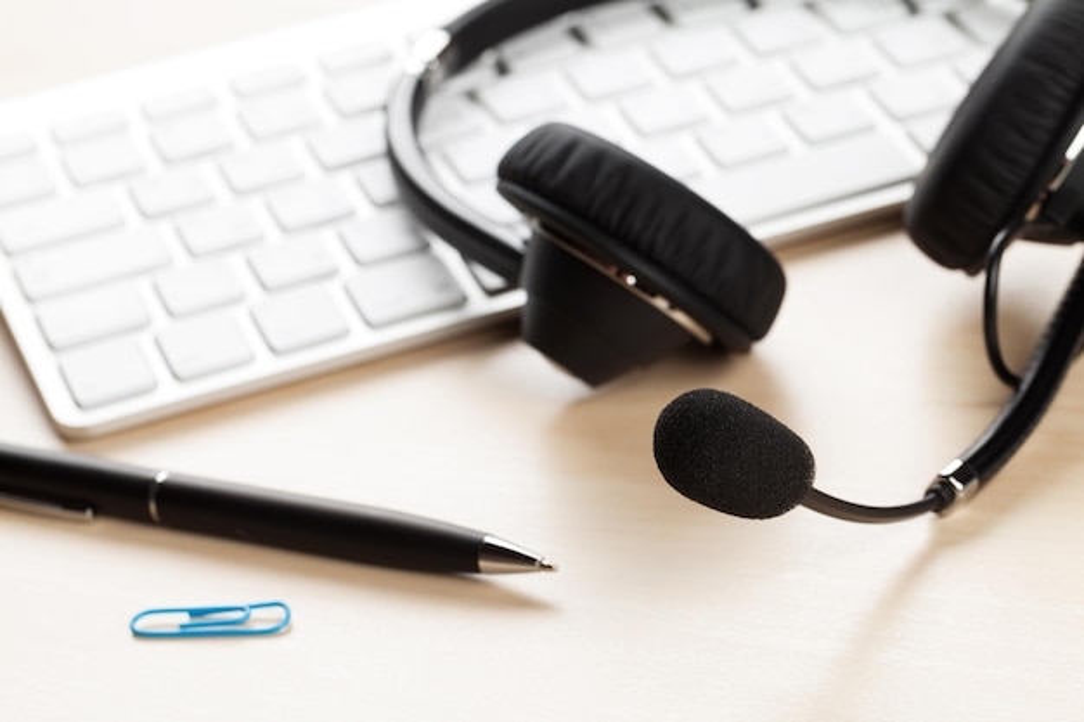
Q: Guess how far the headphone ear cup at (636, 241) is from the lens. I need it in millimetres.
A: 480
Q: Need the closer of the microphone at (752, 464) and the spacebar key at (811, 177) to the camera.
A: microphone
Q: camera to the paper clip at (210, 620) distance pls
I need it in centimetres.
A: 46.3
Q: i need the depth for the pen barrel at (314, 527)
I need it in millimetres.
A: 474
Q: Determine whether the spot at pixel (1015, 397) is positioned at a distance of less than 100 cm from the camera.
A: yes
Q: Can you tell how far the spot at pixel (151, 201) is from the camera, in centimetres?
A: 54.4
